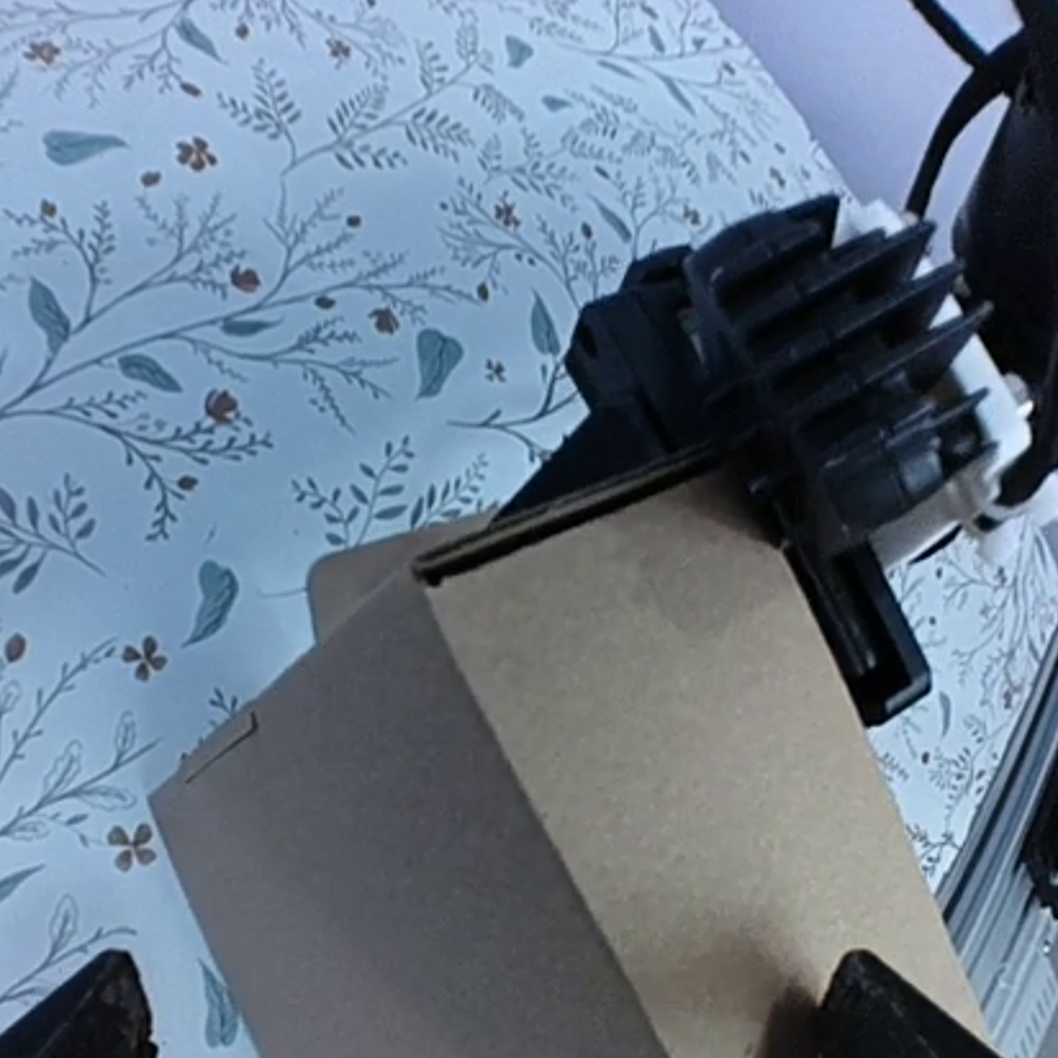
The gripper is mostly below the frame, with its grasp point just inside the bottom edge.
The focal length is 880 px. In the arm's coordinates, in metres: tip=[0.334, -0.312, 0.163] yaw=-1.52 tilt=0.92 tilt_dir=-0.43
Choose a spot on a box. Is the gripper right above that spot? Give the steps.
Box: at (532, 864)
Going straight down, the gripper lands at: (187, 921)
Error right in the picture ≈ 0.000 m
Error up in the picture ≈ 0.018 m
Picture right, in the arm's axes = (cos(yaw), sin(yaw)) = (cos(-1.52), sin(-1.52)) = (0.051, -0.999)
Picture up, in the arm's axes = (-sin(yaw), cos(yaw)) = (0.999, 0.051)
Move = error right × picture right + error up × picture up = 0.000 × (0.051, -0.999) + 0.018 × (0.999, 0.051) = (0.018, 0.001) m
Target = tip + move = (0.334, -0.312) + (0.018, 0.001) = (0.352, -0.311) m
Distance to move = √(0.018² + 0.001²) = 0.018 m
Lined up (within 0.02 m)? 0.018 < 0.02, so yes
